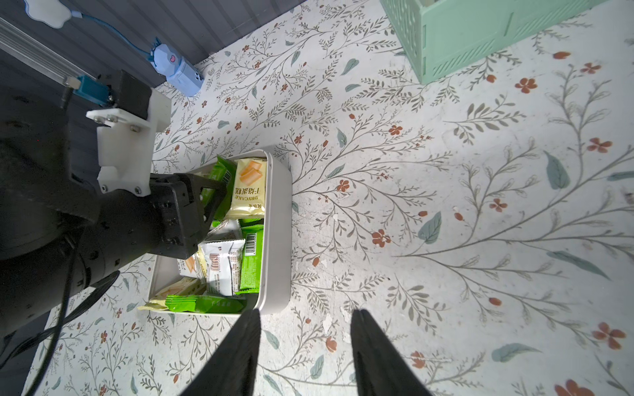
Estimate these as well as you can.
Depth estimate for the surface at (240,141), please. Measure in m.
0.41 meters
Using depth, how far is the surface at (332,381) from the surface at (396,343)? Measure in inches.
3 inches
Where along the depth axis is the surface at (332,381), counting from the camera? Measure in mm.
222 millimeters
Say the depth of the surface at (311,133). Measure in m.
0.34 meters
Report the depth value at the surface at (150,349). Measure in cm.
34 centimeters
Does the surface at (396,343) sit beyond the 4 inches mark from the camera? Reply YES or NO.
YES
